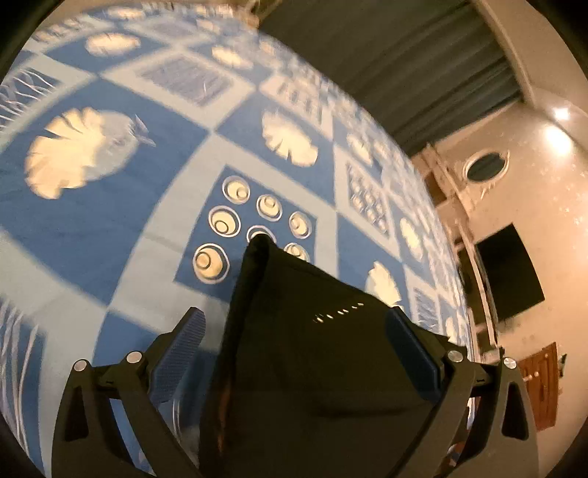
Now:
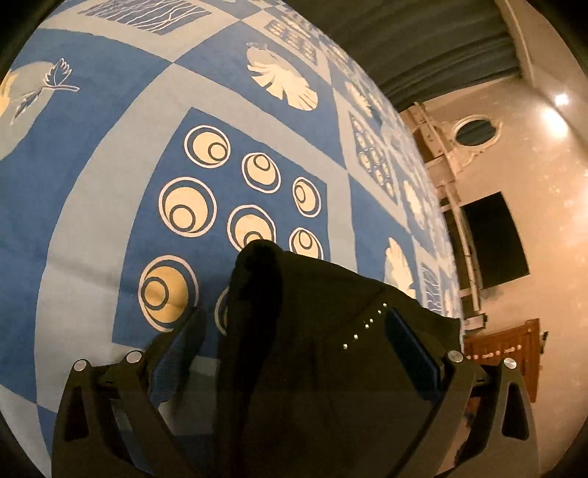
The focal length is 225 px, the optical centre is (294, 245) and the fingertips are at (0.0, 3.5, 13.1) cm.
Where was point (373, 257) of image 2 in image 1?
[355, 273]
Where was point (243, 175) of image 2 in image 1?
[257, 208]
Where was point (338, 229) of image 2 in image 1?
[323, 248]
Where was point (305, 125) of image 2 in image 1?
[305, 175]
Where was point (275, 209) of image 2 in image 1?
[276, 230]
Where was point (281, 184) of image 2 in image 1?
[282, 215]
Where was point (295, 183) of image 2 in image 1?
[292, 215]
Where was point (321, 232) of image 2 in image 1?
[309, 248]
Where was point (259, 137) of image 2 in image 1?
[269, 184]
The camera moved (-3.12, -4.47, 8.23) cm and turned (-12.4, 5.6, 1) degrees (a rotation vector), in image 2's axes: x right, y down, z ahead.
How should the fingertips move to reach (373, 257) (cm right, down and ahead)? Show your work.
Same point in image 1: (355, 273)
Lens distortion: small
With the camera's turn undone = (355, 273) rotated by (12.4, -5.6, -1) degrees = (332, 223)
Parallax in x = 332 − 373 = -41 px
Pixels from centre = 332 − 294 = 38 px
Depth = (focal length × move right − pixels from centre × move ahead) ÷ parallax = (225 × (-3.12) − 38 × 8.23) ÷ (-41) = (-702 − 312.74) ÷ (-41) = -1014.74 ÷ (-41) = 24.7 cm
Right of the camera ≈ 9.0 cm
Down from the camera ≈ 1.4 cm
Offset = (right, down, depth) − fingertips = (9.0, 1.4, 24.7) − (0.0, 3.5, 13.1) = (9.0, -2.1, 11.6) cm
Between the fingers? no
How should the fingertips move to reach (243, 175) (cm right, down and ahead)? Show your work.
Same point in image 1: (257, 208)
Lens distortion: small
With the camera's turn undone = (257, 208) rotated by (12.4, -5.6, -1) degrees = (230, 155)
Parallax in y = 155 − 175 = -20 px
Pixels from centre = 155 − 245 = -90 px
Depth = (focal length × move down − pixels from centre × move ahead) ÷ parallax = (225 × (-4.47) − (-90) × 8.23) ÷ (-20) = (-1005.75 − (-740.7)) ÷ (-20) = -265.05 ÷ (-20) = 13.3 cm
Right of the camera ≈ -3.2 cm
Down from the camera ≈ -4.4 cm
Offset = (right, down, depth) − fingertips = (-3.2, -4.4, 13.3) − (0.0, 3.5, 13.1) = (-3.2, -7.9, 0.2) cm
Between the fingers? no
